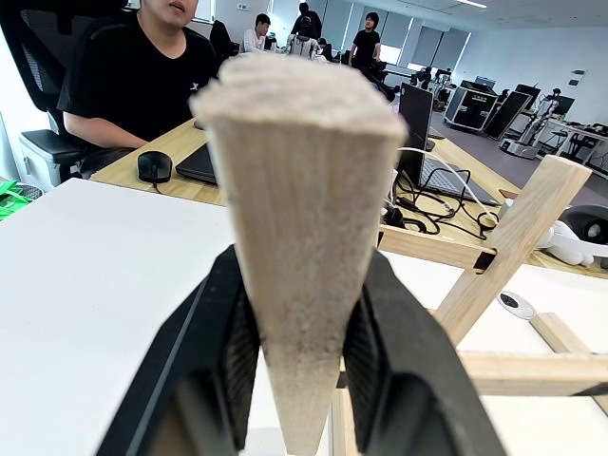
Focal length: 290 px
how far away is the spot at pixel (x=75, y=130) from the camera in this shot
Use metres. 0.836
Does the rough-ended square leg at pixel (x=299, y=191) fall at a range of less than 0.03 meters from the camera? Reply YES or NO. NO
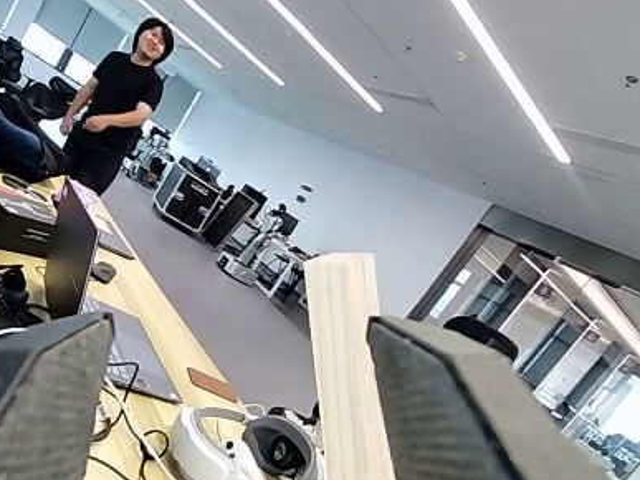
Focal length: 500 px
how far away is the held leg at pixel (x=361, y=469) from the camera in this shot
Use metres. 0.177
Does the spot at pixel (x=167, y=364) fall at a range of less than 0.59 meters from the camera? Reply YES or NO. NO
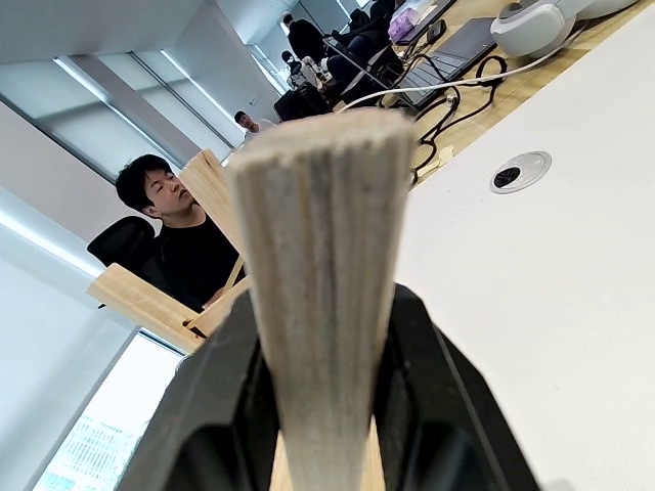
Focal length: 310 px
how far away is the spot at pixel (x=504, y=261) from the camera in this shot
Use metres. 0.266
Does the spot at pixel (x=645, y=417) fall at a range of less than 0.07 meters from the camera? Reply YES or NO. NO
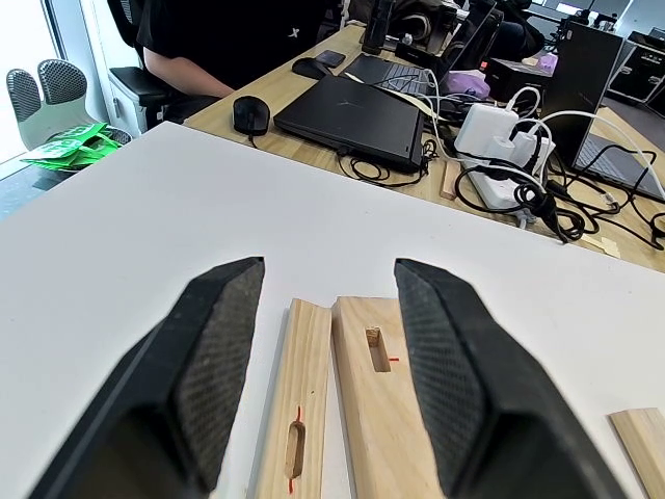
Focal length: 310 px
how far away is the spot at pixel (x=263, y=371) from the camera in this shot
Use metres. 0.237
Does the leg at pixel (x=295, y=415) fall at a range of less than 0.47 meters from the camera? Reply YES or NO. YES
